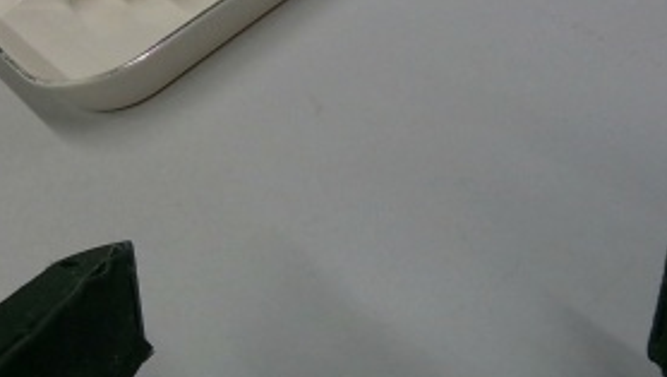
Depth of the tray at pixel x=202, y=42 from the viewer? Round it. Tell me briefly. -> 7 inches or so.
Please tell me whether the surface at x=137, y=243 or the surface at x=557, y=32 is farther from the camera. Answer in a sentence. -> That's the surface at x=557, y=32.
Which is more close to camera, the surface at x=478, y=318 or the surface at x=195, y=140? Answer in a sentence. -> The surface at x=478, y=318 is in front.
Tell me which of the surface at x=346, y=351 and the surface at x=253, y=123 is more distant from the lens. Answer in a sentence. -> The surface at x=253, y=123 is more distant.
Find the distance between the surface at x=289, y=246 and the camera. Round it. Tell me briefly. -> 5 inches from the camera.
